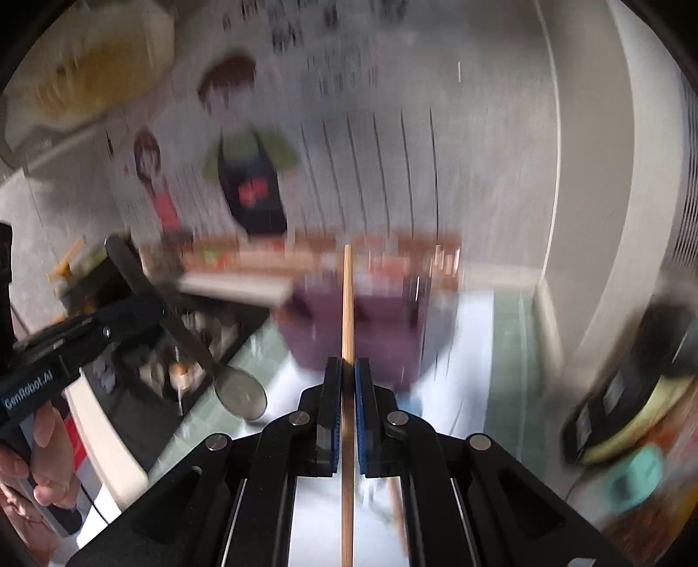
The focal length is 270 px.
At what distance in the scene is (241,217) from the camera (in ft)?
1.784

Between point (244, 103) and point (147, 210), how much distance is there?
0.586 m

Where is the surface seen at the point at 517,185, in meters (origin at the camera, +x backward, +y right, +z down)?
(-0.298, 0.237, -0.155)

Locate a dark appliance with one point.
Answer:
[628,393]

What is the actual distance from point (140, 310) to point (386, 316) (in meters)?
0.289

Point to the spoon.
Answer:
[241,393]

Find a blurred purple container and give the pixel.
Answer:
(383, 322)

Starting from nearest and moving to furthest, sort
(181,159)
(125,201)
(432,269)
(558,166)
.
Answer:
(558,166), (432,269), (181,159), (125,201)

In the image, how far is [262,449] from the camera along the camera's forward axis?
64 mm

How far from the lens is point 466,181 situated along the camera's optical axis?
33.0 cm

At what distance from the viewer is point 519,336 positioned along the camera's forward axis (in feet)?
1.063

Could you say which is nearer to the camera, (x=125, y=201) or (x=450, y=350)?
(x=450, y=350)

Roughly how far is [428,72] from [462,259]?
0.965 ft

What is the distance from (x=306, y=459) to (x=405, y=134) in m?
0.383

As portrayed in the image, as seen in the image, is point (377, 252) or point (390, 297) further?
point (377, 252)

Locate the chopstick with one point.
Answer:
[347, 313]

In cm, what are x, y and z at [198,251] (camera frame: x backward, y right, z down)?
(-69.2, -43.7, -13.1)

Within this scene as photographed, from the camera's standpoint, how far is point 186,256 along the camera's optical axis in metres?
0.733

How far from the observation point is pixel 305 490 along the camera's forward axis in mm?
243

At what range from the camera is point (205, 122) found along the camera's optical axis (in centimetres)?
40.8

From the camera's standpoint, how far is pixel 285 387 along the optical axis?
0.367 metres
